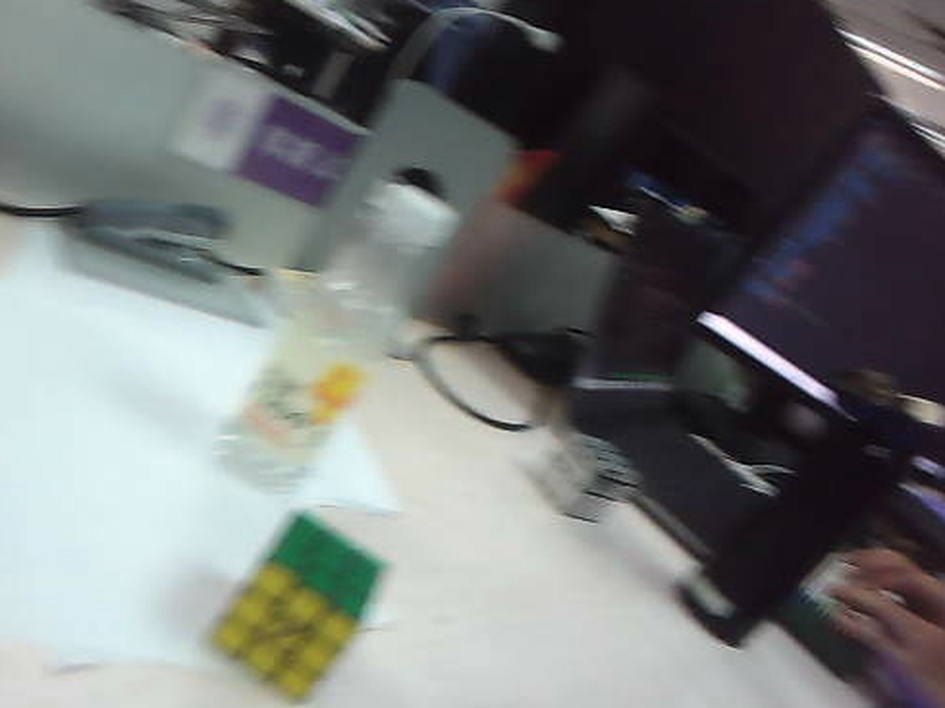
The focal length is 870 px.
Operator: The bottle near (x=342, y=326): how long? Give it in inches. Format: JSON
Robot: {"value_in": 8.1}
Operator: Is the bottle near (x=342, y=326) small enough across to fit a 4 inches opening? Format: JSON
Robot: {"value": true}
